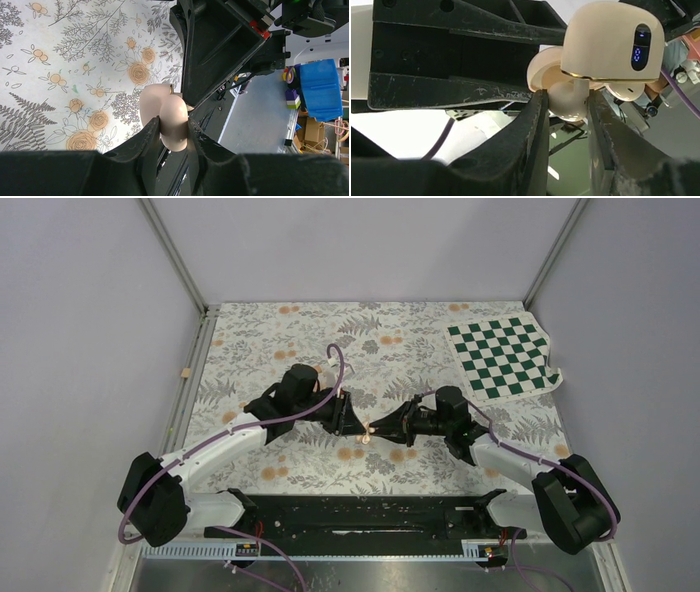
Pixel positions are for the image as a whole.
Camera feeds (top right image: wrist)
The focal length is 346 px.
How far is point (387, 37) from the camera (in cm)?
20.0
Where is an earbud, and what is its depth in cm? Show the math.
Pixel: (571, 94)
Edge pixels: (568, 81), (568, 121)
Size in pixels = 121 − 81 = 40 px
True size ≈ 1.6 cm
Distance from the camera = focal length × true size / size in pixels = 346 × 1.6 / 40 = 13.8 cm
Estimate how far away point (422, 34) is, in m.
0.206
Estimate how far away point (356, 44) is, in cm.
20.5
